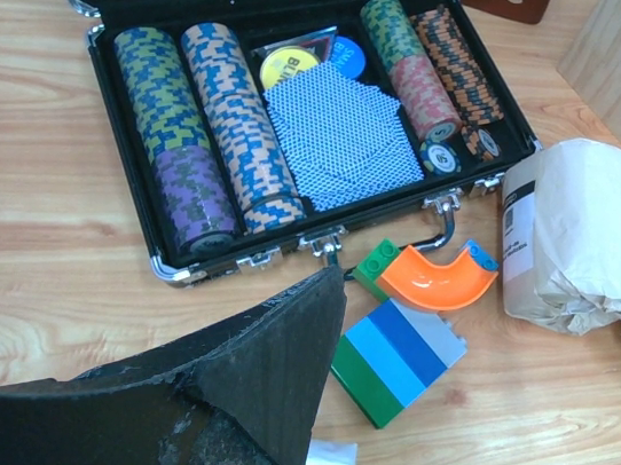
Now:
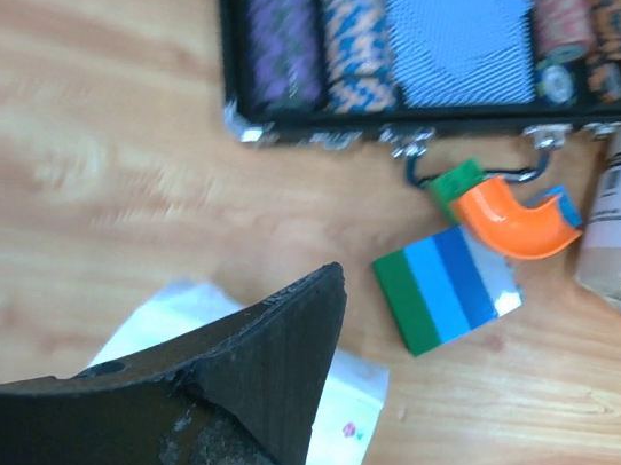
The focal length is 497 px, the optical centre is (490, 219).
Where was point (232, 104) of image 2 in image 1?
[157, 258]
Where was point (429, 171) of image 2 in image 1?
[351, 262]
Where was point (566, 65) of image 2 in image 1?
[445, 141]
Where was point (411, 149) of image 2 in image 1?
[329, 246]
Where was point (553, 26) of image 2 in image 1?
[422, 114]
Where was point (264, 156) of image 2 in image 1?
[198, 293]
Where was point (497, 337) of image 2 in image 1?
[457, 390]
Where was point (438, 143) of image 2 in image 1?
[354, 237]
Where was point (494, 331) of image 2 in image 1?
[453, 386]
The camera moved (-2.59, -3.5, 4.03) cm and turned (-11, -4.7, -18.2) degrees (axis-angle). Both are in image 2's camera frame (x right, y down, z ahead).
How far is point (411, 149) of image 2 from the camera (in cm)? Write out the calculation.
In image 1: (329, 246)
Lens distortion: small
Corrected for the turn = (329, 246) rotated by (11, 4.7, 18.2) degrees = (385, 107)
Parallax in y = 107 - 149 = -42 px
Pixels from centre = 107 - 219 = -112 px
Depth = (focal length * move down - pixels from centre * move ahead) / parallax = (497 * (-3.5) - (-112) * 4.03) / (-42) = (-1739.5 - (-451.36)) / (-42) = -1288.14 / (-42) = 30.7 cm
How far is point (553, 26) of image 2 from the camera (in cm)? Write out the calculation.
In image 1: (422, 114)
Lens distortion: small
Corrected for the turn = (422, 114) rotated by (11, 4.7, 18.2) degrees = (513, 0)
Parallax in x = 513 - 553 = -40 px
Pixels from centre = 513 - 490 = 23 px
Depth = (focal length * move right - pixels from centre * move ahead) / parallax = (497 * (-2.59) - 23 * 4.03) / (-40) = (-1287.23 - 92.69) / (-40) = -1379.92 / (-40) = 34.5 cm
